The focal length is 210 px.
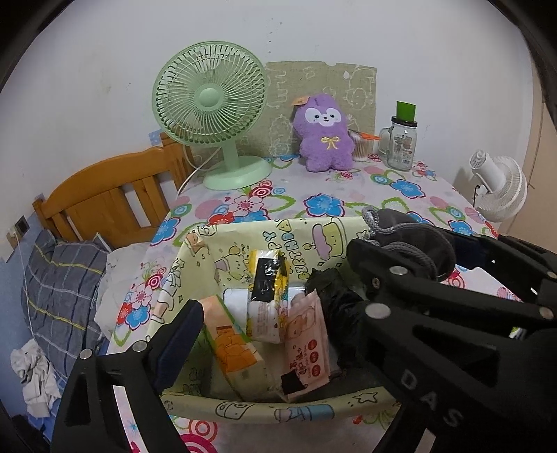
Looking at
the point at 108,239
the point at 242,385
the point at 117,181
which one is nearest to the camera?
the point at 242,385

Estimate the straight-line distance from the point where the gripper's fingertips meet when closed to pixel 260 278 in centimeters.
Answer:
3.3

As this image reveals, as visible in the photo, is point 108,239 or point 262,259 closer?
point 262,259

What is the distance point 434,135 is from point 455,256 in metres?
0.75

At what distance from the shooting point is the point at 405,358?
1.58 inches

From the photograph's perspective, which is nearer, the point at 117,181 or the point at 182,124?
the point at 182,124

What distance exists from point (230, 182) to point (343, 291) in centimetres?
37.3

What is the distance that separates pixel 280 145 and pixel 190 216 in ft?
1.14

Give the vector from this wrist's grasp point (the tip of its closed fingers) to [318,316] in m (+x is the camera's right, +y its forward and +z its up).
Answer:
(0.027, 0.013, -0.017)

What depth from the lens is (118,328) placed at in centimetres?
21.1

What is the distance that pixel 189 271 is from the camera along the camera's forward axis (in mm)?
172

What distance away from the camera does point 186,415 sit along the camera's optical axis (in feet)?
0.25

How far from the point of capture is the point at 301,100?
462 millimetres

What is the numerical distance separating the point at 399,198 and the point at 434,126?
0.46 m

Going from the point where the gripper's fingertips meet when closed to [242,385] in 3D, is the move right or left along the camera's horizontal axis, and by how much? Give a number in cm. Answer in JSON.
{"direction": "left", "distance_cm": 2.4}

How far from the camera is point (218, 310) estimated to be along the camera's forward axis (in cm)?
14.5

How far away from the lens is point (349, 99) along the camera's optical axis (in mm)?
488

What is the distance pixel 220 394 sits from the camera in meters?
0.14

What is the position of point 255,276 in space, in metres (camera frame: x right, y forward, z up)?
(-0.019, 0.161, -0.025)

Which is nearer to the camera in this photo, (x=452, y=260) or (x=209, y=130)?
(x=452, y=260)

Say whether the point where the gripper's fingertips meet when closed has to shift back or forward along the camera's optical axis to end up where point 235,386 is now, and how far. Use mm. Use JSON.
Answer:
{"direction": "back", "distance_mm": 19}

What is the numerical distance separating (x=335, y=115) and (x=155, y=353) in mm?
558

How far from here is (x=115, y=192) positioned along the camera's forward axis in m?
0.57

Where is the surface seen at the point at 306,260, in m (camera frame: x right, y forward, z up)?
(0.025, 0.208, -0.017)

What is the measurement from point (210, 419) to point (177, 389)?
5.2 cm

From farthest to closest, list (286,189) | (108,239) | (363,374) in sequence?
(108,239) → (286,189) → (363,374)

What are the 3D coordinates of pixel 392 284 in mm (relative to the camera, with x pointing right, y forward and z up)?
(41, 70, -15)
